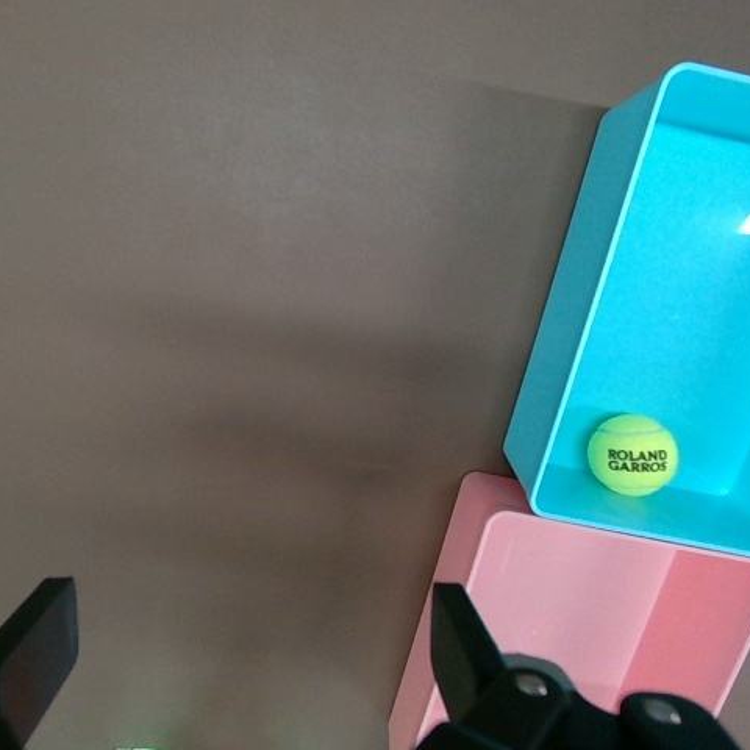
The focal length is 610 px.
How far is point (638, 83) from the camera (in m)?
0.48
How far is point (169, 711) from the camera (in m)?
0.62
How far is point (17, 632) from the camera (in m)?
0.12
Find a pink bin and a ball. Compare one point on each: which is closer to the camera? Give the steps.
Pink bin: at (561, 591), depth ≈ 58.2 cm
Ball: at (635, 453), depth ≈ 49.1 cm
Compare the depths: 49.1 < 58.2
Closer: ball
